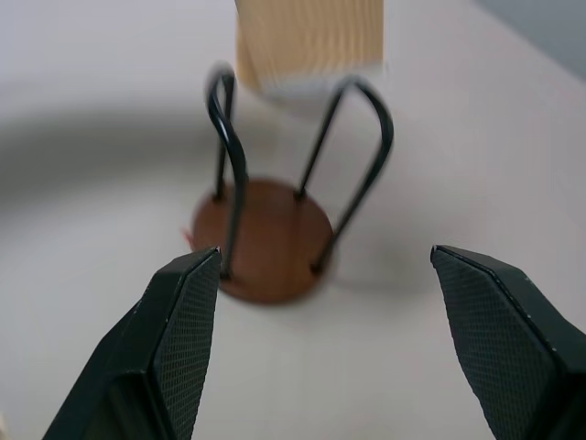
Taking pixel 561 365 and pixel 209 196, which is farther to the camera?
pixel 209 196

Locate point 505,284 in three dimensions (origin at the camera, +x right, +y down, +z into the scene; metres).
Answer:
(0.045, 0.013, 0.073)

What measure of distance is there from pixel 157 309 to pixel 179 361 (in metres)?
0.011

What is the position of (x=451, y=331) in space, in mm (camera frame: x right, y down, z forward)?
(43, 29, 94)

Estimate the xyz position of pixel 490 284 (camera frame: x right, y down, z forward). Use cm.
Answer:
(4.2, 1.4, 7.5)

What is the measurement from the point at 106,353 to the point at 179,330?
13 millimetres

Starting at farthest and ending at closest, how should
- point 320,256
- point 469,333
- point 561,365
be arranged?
point 320,256 → point 469,333 → point 561,365

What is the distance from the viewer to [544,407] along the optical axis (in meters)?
0.060

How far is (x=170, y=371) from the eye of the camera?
63mm

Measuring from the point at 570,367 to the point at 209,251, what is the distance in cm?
7.9

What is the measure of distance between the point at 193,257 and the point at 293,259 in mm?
172

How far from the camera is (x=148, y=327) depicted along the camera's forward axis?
6.4 cm

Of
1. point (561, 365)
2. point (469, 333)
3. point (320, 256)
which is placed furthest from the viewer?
point (320, 256)

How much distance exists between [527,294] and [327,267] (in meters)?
0.196

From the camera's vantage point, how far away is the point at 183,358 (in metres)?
0.069

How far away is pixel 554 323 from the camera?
0.064m

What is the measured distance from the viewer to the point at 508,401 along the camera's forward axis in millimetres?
68

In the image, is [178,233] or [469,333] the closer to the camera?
[469,333]

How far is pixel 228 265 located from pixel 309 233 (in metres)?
0.071

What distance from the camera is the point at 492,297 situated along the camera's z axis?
74mm

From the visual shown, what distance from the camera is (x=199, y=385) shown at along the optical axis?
0.260ft

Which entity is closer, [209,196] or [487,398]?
[487,398]

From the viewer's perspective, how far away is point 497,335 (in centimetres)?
7.2
